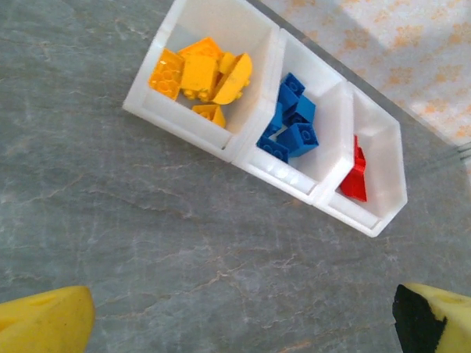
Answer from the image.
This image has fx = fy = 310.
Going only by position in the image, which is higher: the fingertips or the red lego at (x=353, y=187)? the red lego at (x=353, y=187)
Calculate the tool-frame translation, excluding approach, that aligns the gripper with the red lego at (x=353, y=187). right: 16.2 centimeters / down: 12.4 centimeters
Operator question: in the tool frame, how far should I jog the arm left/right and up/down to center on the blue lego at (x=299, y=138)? right: 7.1 centimeters / down: 4.0 centimeters
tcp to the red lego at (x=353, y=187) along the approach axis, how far 33.4 centimeters
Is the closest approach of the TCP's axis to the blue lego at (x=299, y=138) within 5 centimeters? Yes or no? no
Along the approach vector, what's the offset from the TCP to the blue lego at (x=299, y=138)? 29.8 centimeters
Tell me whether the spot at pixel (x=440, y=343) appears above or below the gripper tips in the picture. below
